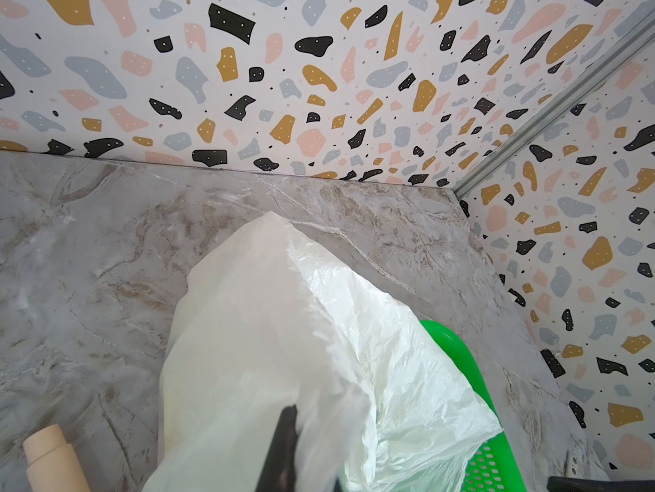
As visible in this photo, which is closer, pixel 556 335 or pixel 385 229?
pixel 385 229

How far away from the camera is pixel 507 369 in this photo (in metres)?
0.586

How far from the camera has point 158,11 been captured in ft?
0.956

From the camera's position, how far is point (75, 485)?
0.219m

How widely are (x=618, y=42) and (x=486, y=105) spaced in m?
0.232

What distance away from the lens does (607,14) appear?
1.715ft

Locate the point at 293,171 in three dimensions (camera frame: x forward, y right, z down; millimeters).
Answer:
(568, -67, -131)

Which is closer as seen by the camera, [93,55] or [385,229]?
[93,55]

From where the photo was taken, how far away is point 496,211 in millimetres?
788

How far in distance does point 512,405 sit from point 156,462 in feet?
1.870

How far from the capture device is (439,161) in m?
0.713

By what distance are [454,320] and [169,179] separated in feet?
1.776

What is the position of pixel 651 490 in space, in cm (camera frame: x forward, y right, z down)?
(21.7, 22.0, 15.5)

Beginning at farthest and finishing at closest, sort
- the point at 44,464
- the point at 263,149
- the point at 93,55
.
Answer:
the point at 263,149 > the point at 93,55 > the point at 44,464

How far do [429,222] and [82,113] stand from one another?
636 millimetres

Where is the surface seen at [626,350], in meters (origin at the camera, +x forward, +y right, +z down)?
(0.615, 0.570, 0.187)

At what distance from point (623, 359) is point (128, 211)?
0.901 metres

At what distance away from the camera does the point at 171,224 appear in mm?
386

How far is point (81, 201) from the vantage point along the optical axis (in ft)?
1.124

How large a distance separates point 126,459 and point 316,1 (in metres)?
0.488

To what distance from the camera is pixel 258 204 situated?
0.475 meters

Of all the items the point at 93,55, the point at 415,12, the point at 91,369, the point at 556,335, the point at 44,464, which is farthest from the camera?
the point at 556,335

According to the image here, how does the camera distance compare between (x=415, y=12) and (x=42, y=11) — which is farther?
(x=415, y=12)
